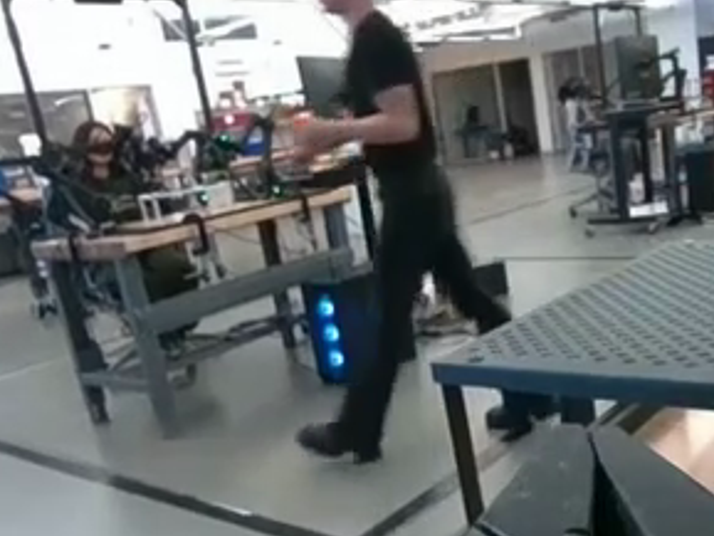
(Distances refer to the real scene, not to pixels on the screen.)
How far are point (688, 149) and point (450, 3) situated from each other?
5.094 ft

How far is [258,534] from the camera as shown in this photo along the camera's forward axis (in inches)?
93.34

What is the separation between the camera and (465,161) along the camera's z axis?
4936 mm

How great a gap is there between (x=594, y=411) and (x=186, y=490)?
2407mm

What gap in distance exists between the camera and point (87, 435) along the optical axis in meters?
3.602

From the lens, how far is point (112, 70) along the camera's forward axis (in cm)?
466.3

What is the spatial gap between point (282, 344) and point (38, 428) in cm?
118.5

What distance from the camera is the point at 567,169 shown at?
15.990 feet

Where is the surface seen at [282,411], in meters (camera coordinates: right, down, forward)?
(-0.290, 0.591, 3.366)

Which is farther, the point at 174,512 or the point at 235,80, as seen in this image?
the point at 235,80

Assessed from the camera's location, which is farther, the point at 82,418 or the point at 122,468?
the point at 82,418

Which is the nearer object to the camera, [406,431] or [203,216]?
[406,431]

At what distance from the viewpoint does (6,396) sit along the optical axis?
14.281 feet

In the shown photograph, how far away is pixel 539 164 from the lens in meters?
4.902

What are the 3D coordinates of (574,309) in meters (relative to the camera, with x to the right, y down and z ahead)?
(0.137, 0.026, 0.491)

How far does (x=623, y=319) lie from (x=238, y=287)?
124.63 inches

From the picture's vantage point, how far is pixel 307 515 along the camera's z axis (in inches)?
95.22
